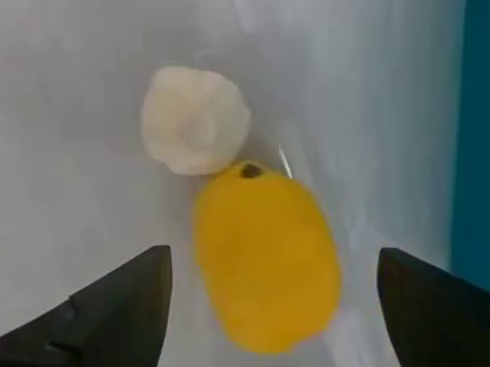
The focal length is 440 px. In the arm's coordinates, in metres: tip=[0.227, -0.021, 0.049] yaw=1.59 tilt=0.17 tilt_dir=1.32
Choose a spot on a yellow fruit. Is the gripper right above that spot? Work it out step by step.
Yellow fruit: at (265, 259)
Going straight down, the gripper lands at: (269, 237)
Error right in the picture ≈ -0.001 m
Error up in the picture ≈ -0.006 m
Picture right, in the arm's axes = (cos(yaw), sin(yaw)) = (cos(1.59), sin(1.59)) = (-0.019, 1.000)
Picture up, in the arm's axes = (-sin(yaw), cos(yaw)) = (-1.000, -0.019)
Move = error right * picture right + error up * picture up = -0.001 * (-0.019, 1.000) + (-0.006) * (-1.000, -0.019) = (0.006, -0.001) m
New position = tip + move = (0.227, -0.021) + (0.006, -0.001) = (0.233, -0.022) m
Distance to move = sqrt(0.006^2 + (-0.001)^2) = 0.006 m
Lined up (within 0.02 m)? 0.006 < 0.02, so yes
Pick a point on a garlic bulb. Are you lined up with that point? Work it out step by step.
Garlic bulb: at (192, 119)
Going straight down, the gripper lands at: (269, 237)
Error right in the picture ≈ -0.018 m
Error up in the picture ≈ 0.028 m
Picture right, in the arm's axes = (cos(yaw), sin(yaw)) = (cos(1.59), sin(1.59)) = (-0.019, 1.000)
Picture up, in the arm's axes = (-sin(yaw), cos(yaw)) = (-1.000, -0.019)
Move = error right * picture right + error up * picture up = -0.018 * (-0.019, 1.000) + 0.028 * (-1.000, -0.019) = (-0.028, -0.019) m
New position = tip + move = (0.227, -0.021) + (-0.028, -0.019) = (0.199, -0.040) m
Distance to move = sqrt((-0.028)^2 + (-0.019)^2) = 0.034 m
Lined up (within 0.02 m)? 0.034 >= 0.02, so no
